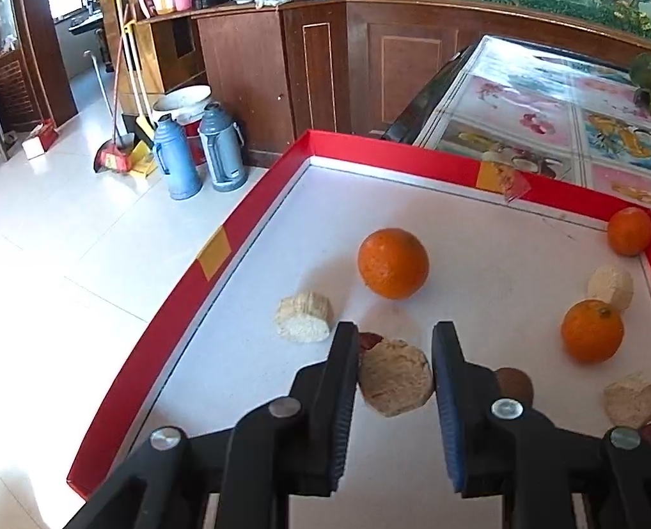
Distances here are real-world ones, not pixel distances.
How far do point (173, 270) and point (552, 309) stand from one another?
133.5 cm

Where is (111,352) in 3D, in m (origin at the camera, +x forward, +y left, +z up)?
(1.108, 0.694, -0.287)

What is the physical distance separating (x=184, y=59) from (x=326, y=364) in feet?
6.954

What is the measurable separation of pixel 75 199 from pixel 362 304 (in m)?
2.101

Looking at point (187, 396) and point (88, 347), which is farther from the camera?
point (88, 347)

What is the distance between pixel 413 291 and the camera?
0.184 metres

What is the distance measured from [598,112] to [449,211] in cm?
32.2

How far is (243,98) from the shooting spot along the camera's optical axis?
1.512 meters

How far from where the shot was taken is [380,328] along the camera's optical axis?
0.184m

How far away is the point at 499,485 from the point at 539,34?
54.30 inches

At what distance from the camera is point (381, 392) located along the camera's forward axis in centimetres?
10.9

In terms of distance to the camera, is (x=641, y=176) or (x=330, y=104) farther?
(x=330, y=104)

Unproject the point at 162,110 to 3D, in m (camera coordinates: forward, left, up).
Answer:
(1.630, 0.789, 0.688)

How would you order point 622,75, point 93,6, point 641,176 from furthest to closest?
point 93,6
point 622,75
point 641,176

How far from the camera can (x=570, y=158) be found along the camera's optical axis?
0.302 metres

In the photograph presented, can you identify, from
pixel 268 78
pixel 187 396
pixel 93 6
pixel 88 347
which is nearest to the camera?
pixel 187 396

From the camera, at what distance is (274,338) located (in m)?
0.185

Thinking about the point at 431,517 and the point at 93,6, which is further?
the point at 93,6

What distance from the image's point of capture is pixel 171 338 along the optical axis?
17.3cm

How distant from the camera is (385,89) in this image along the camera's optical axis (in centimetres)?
140.0

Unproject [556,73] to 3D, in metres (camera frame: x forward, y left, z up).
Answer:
(0.467, -0.341, 0.289)

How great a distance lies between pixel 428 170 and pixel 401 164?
0.76 inches

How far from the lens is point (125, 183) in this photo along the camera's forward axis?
1806 millimetres
